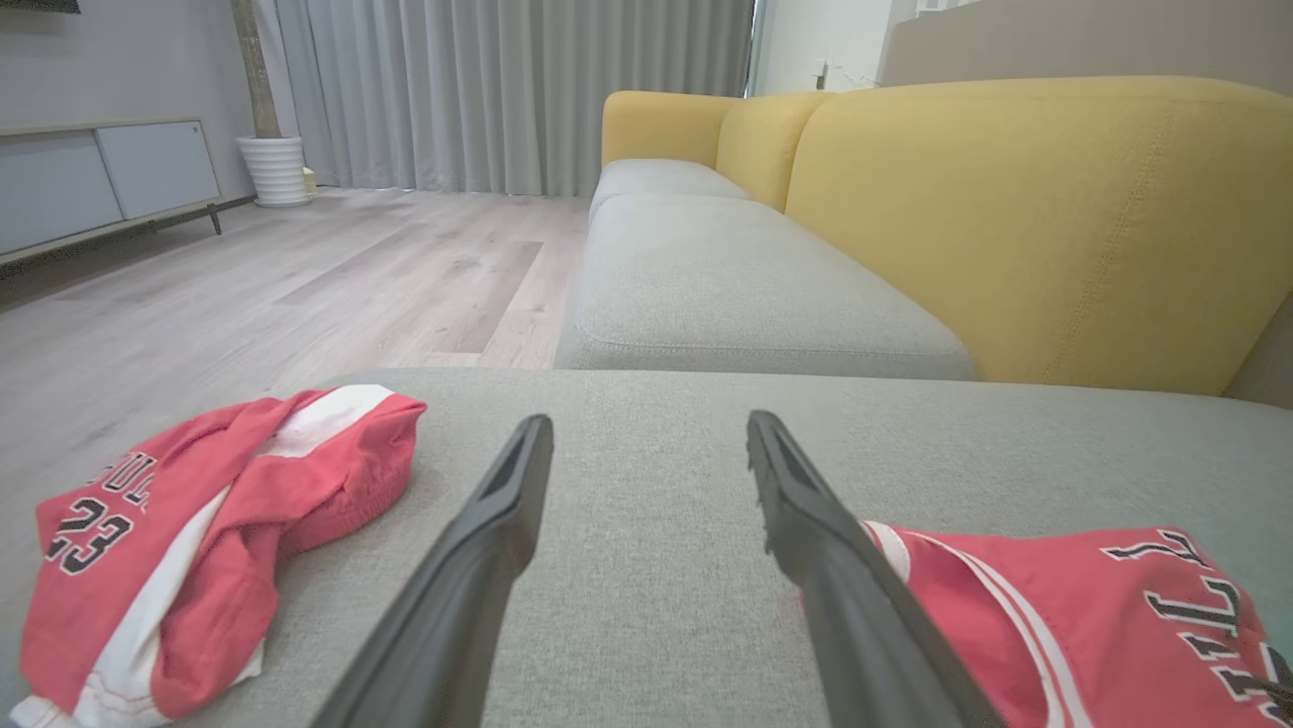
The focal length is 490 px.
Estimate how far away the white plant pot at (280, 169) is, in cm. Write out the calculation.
Actual span ≈ 28.2 cm
Edge pixels: (250, 174), (303, 167)
Apparent span = √((303 - 250)² + (174 - 167)²) = 53 px
Depth = focal length × actual span / apparent span = 490 × 28.2 / 53 = 260.7 cm
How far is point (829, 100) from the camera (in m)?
1.372
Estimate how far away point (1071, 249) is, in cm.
57.2
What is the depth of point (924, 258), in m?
0.836
